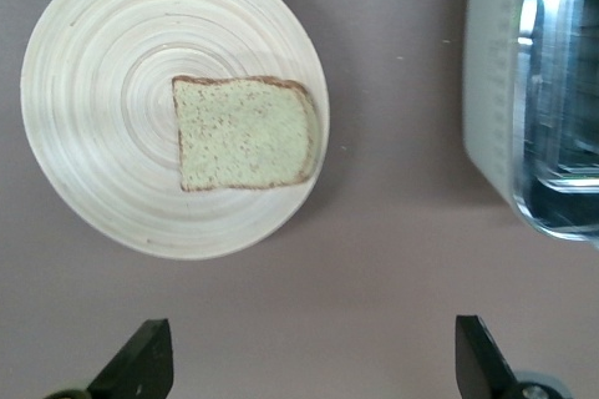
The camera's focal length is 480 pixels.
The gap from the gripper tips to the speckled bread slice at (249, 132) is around 328 mm.
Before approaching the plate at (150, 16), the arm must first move 174 mm left and 152 mm up.
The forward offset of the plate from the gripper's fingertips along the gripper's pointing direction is 319 mm.
